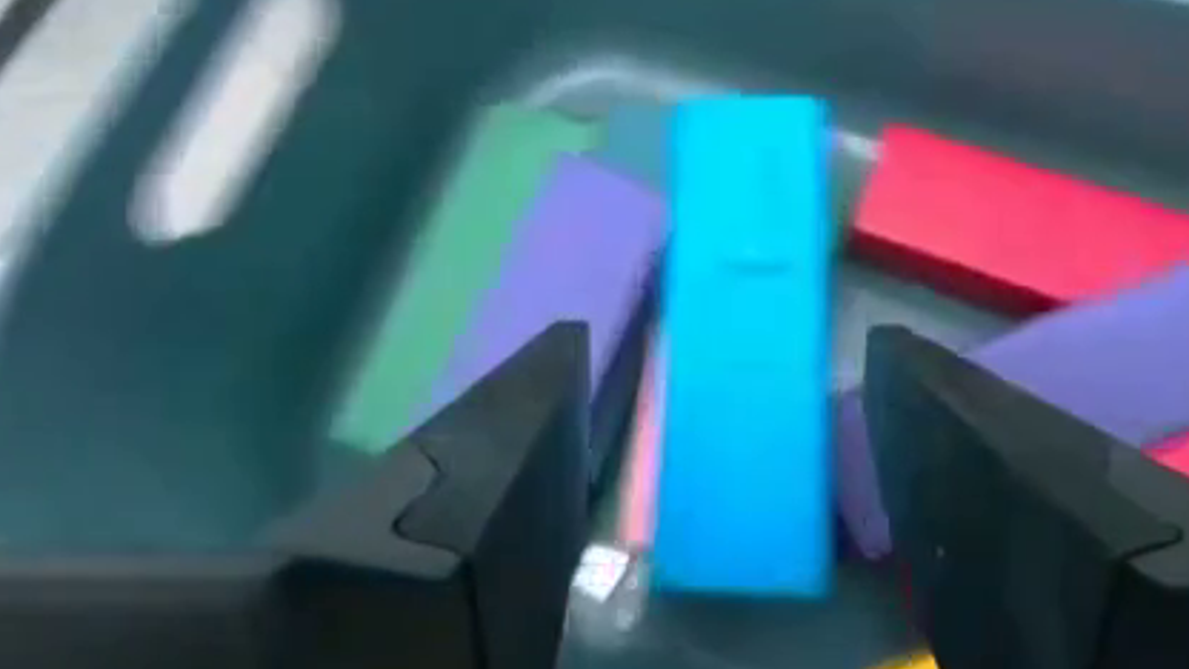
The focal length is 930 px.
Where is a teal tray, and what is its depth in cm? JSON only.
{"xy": [155, 70], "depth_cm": 12.6}
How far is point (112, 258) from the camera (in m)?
0.124
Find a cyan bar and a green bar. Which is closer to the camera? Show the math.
Cyan bar: pixel (750, 338), depth ~ 13.2 cm
Green bar: pixel (461, 238), depth ~ 17.6 cm
Compare the depths: 13.2 < 17.6
Closer to the camera: cyan bar
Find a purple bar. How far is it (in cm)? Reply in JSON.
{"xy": [555, 278], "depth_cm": 15.2}
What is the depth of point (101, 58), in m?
1.275
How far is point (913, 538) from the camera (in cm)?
9.1
